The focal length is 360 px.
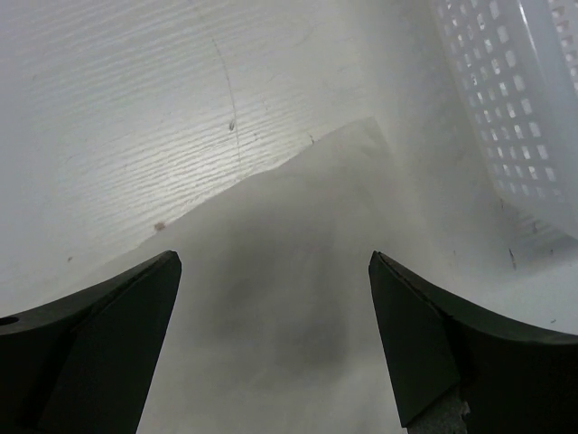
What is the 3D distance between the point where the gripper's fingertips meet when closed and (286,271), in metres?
0.070

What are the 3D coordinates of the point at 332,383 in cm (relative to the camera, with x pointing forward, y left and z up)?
(22.7, -2.8, -10.4)

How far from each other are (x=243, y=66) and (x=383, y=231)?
5.15 inches

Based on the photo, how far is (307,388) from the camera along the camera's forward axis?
0.740ft

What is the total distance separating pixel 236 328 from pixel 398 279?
13.3 centimetres

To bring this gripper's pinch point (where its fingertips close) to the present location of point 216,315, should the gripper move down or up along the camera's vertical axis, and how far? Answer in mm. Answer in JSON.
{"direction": "down", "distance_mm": 40}

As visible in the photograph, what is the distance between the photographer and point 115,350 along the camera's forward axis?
9.5cm

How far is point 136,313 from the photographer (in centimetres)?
10.9

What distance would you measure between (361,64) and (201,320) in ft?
0.600

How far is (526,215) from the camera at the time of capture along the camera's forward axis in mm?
233

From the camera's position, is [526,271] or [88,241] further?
[526,271]

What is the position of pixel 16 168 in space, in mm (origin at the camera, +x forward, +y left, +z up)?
(198, 154, 30)

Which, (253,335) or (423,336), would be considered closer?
(423,336)

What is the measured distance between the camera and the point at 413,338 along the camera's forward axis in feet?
0.329

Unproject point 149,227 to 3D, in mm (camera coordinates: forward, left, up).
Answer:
(208, 82, -3)

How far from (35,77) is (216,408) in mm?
221

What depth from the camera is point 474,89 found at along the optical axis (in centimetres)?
19.3

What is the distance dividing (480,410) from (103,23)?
242 millimetres

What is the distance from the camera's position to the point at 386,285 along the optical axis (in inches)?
5.00

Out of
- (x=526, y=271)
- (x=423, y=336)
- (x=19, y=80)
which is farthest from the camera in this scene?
(x=526, y=271)

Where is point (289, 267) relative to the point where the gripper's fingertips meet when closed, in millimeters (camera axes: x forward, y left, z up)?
(69, -6, -11)

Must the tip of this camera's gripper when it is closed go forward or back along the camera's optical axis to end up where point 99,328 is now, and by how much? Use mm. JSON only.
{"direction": "back", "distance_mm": 62}

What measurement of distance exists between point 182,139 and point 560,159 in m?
0.186

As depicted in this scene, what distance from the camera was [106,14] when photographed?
196 millimetres

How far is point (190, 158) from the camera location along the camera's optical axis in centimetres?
20.7

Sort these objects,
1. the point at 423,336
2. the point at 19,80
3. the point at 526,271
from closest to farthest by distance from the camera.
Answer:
the point at 423,336, the point at 19,80, the point at 526,271

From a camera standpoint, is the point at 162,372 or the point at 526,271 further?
the point at 526,271
